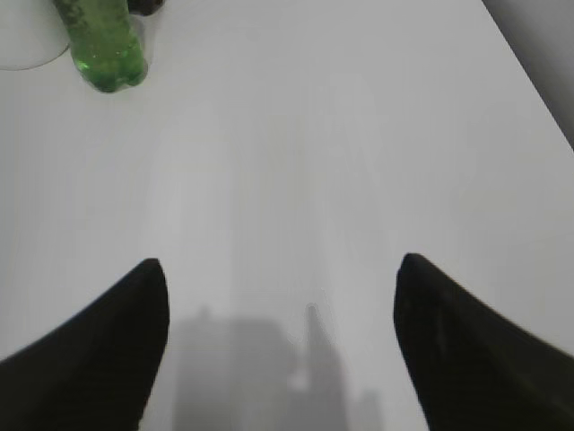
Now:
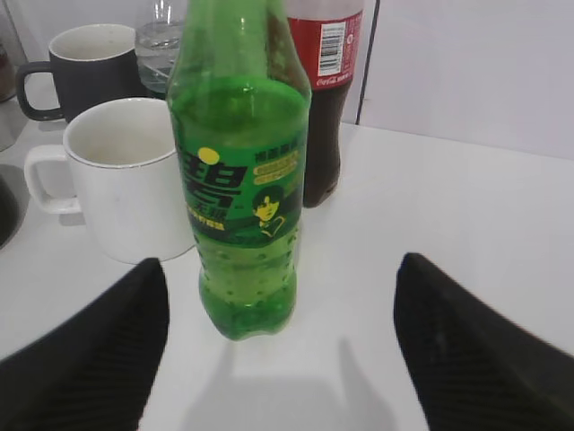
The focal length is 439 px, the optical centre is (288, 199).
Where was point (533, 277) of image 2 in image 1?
[299, 28]
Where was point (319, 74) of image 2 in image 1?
out of view
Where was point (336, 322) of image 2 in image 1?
[175, 74]
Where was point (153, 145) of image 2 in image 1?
out of view
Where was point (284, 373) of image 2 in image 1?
[146, 103]
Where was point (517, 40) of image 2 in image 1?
out of view
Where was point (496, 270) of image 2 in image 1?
[276, 29]
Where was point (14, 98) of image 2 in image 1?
out of view
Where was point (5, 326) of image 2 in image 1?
out of view
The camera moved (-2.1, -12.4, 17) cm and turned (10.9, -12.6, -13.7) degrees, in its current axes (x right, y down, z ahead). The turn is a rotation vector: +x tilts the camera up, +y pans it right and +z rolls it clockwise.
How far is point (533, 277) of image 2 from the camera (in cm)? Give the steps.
In image 1: (299, 28)
Lens distortion: small
Without the rotation = (299, 28) rotated by (-10.9, 12.6, 13.7) degrees = (424, 132)
Shift in y = 132 - 277 = -145 px
Pixels from centre = 132 - 199 = -67 px
Depth = (focal length × move down - pixels from centre × move ahead) / shift = (439 × (-12.4) - (-67) × 17) / (-145) = (-5443.6 - (-1139)) / (-145) = -4304.6 / (-145) = 29.7 cm
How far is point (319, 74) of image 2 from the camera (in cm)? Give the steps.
In image 1: out of view, so can't triangulate
Depth by eye ≈ 27.3 cm
